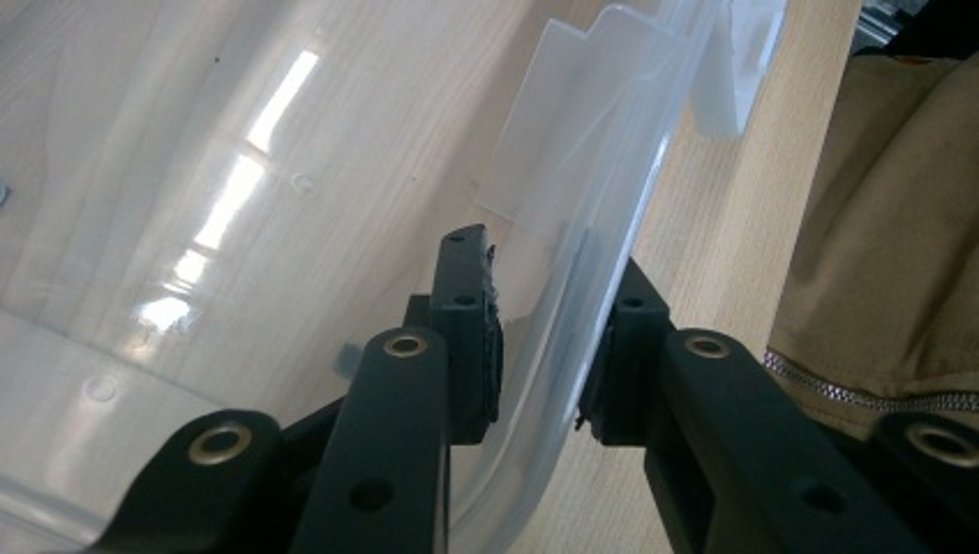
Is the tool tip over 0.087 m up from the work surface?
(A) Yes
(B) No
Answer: B
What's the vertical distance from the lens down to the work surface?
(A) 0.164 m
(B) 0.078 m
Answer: A
